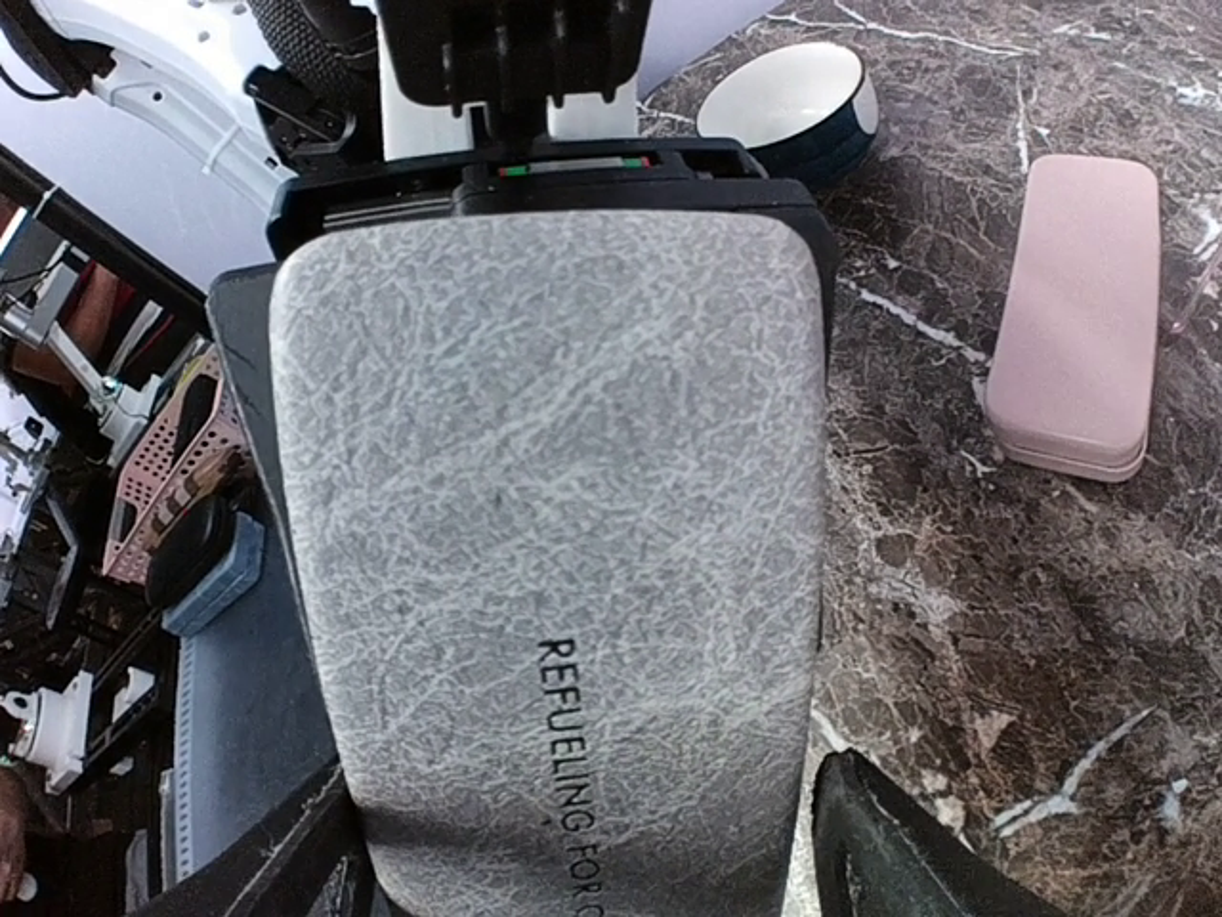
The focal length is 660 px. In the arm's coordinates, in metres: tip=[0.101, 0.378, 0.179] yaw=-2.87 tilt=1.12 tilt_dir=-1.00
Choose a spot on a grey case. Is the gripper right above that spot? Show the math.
Grey case: at (548, 419)
Where the gripper would land: (595, 792)
Error right in the picture ≈ 0.023 m (measured parallel to the ground, though from here the point appears left of the landing spot)
Error up in the picture ≈ 0.034 m
Picture right, in the arm's axes = (cos(yaw), sin(yaw)) = (cos(-2.87), sin(-2.87)) = (-0.963, -0.268)
Picture up, in the arm's axes = (-sin(yaw), cos(yaw)) = (0.268, -0.963)
Move = error right · picture right + error up · picture up = 0.023 · (-0.963, -0.268) + 0.034 · (0.268, -0.963) = (-0.013, -0.039) m
Target = tip + move = (0.101, 0.378) + (-0.013, -0.039) = (0.088, 0.339) m
Distance to move = √((-0.013)² + (-0.039)²) = 0.041 m
Lined up (within 0.02 m)? 0.041 ≥ 0.02, so no
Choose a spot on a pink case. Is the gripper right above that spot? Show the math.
Pink case: at (1072, 381)
Where the gripper would land: (595, 792)
Error right in the picture ≈ 0.131 m
Error up in the picture ≈ 0.130 m
Picture right, in the arm's axes = (cos(yaw), sin(yaw)) = (cos(-2.87), sin(-2.87)) = (-0.963, -0.268)
Picture up, in the arm's axes = (-sin(yaw), cos(yaw)) = (0.268, -0.963)
Move = error right · picture right + error up · picture up = 0.131 · (-0.963, -0.268) + 0.130 · (0.268, -0.963) = (-0.091, -0.160) m
Target = tip + move = (0.101, 0.378) + (-0.091, -0.160) = (0.010, 0.218) m
Distance to move = √((-0.091)² + (-0.160)²) = 0.184 m
Lined up (within 0.02 m)? 0.184 ≥ 0.02, so no
